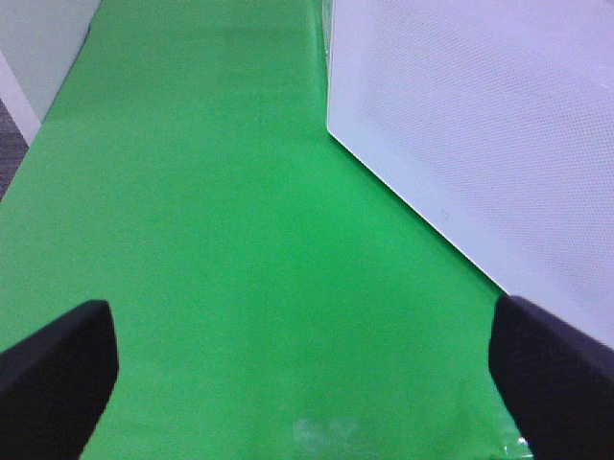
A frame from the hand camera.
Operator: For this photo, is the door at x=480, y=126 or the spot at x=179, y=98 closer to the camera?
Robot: door at x=480, y=126
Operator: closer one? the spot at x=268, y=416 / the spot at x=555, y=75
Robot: spot at x=555, y=75
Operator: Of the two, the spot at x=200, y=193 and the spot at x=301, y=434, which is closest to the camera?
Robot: spot at x=301, y=434
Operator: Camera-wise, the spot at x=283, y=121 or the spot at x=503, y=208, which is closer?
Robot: spot at x=503, y=208
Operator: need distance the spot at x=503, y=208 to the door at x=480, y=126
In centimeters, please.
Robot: 6.6
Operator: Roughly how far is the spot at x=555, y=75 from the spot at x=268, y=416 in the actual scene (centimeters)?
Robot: 29.3
